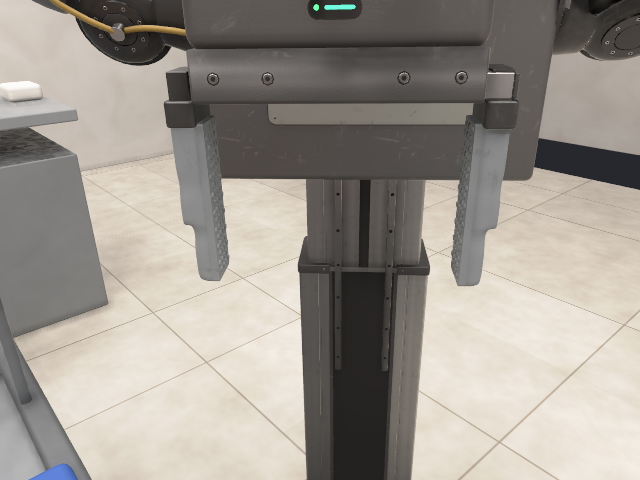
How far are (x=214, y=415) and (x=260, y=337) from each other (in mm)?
475

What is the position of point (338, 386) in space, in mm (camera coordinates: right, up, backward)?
(33, -265, -928)

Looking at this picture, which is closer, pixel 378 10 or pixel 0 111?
pixel 378 10

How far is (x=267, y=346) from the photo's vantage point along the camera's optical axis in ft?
7.031

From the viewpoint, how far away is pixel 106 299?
2.450m

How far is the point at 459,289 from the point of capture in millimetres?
2553

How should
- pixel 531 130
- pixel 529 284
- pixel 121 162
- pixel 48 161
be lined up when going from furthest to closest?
pixel 121 162
pixel 529 284
pixel 48 161
pixel 531 130

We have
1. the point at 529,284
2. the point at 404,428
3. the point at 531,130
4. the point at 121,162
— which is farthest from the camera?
the point at 121,162

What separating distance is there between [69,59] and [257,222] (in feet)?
7.525

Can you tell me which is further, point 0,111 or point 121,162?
point 121,162

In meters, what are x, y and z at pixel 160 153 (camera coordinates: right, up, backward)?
(-1.550, 0.840, -4.983)

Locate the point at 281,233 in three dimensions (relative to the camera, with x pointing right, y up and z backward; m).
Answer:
(-0.242, 0.041, -3.225)

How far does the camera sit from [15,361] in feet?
1.827

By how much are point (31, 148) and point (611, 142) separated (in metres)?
4.885

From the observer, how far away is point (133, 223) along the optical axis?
3413 millimetres

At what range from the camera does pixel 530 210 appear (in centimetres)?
352.6

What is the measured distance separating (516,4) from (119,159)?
474.6cm

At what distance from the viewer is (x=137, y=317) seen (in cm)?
236.1

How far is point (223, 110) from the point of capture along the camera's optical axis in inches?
21.44

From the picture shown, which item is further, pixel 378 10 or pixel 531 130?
pixel 531 130

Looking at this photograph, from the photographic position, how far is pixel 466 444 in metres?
1.647

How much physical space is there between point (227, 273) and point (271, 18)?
2.619m

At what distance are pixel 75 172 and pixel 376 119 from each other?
198.6cm
